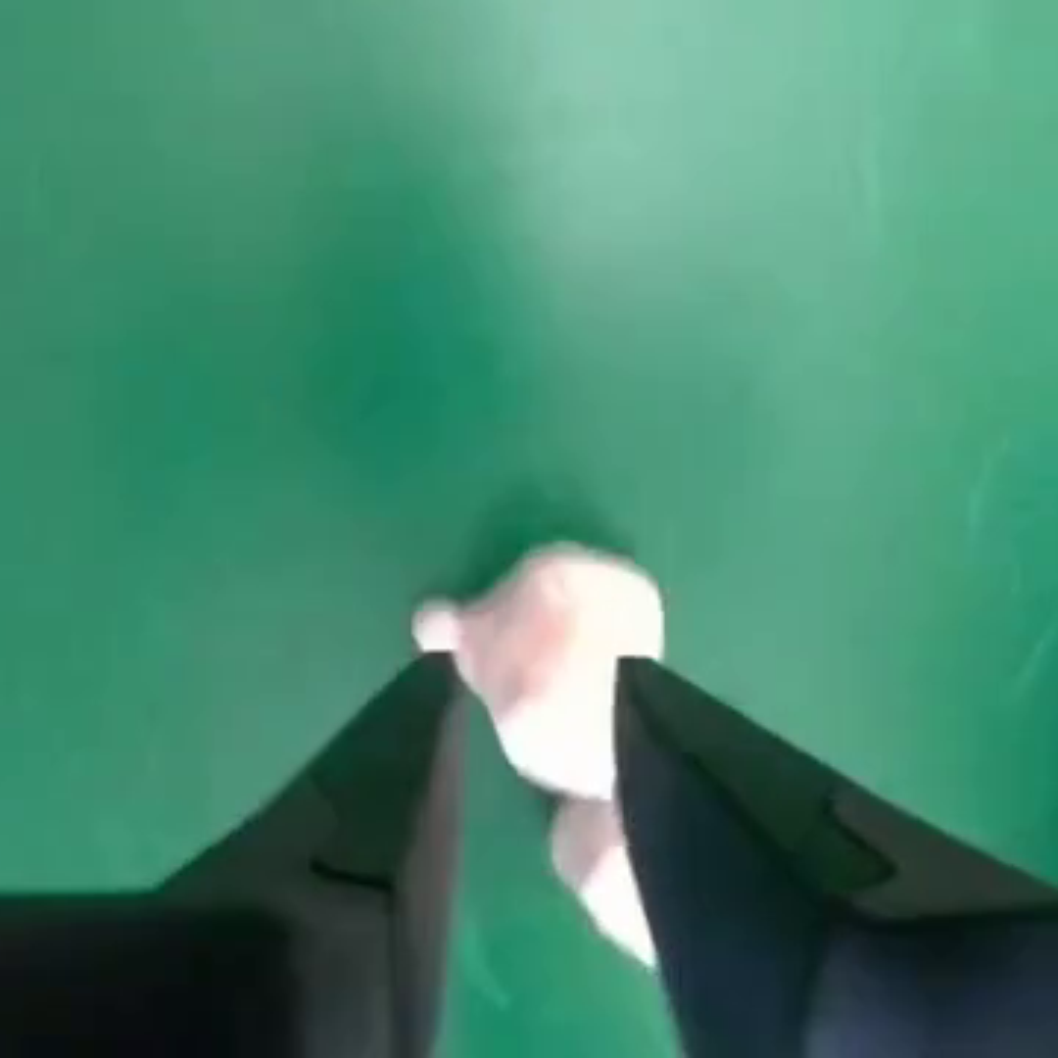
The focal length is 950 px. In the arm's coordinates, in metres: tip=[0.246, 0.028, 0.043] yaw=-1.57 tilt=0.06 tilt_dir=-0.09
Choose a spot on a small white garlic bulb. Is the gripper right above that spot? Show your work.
Small white garlic bulb: pixel (548, 639)
Where the gripper would land: (515, 580)
Error right in the image ≈ 0.004 m
Error up in the image ≈ -0.006 m
Image right, in the arm's axes = (cos(yaw), sin(yaw)) = (cos(-1.57), sin(-1.57)) = (0.001, -1.000)
Image up, in the arm's axes = (-sin(yaw), cos(yaw)) = (1.000, 0.001)
Move = error right · image right + error up · image up = 0.004 · (0.001, -1.000) + (-0.006) · (1.000, 0.001) = (-0.006, -0.004) m
Goal = tip + move = (0.246, 0.028) + (-0.006, -0.004) = (0.240, 0.024) m
Length of the move = √((-0.006)² + (-0.004)²) = 0.007 m
Lined up (within 0.02 m)? 0.007 < 0.02, so yes
